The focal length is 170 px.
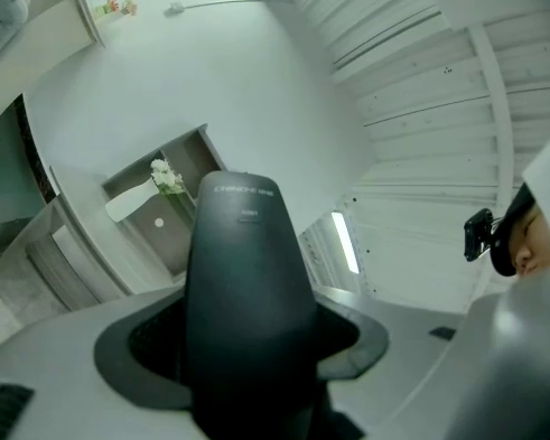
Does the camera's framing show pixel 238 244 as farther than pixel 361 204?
No

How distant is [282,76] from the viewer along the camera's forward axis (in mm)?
1040

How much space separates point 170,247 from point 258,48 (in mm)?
1539

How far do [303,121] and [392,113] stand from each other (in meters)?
0.948

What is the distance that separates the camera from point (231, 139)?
3.058ft

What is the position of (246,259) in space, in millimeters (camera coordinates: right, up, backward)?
(-14, -20, -84)

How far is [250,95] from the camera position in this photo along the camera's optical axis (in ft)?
3.098

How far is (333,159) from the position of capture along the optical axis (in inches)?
54.65

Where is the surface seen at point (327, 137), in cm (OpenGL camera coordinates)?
(46.2, 69.0, -132.5)

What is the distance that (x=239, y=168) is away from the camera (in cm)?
98.7

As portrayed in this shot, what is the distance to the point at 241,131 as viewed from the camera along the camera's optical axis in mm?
956

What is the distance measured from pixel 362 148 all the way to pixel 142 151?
1889 mm

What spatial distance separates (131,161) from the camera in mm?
671

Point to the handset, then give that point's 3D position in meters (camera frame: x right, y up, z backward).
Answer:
(246, 299), at (-0.012, -0.037, -0.074)

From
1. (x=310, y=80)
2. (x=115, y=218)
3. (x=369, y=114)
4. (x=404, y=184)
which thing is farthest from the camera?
(x=404, y=184)

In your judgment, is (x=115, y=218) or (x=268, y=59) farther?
(x=268, y=59)

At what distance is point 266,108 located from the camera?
1.014 m

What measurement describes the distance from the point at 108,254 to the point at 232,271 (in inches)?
23.27
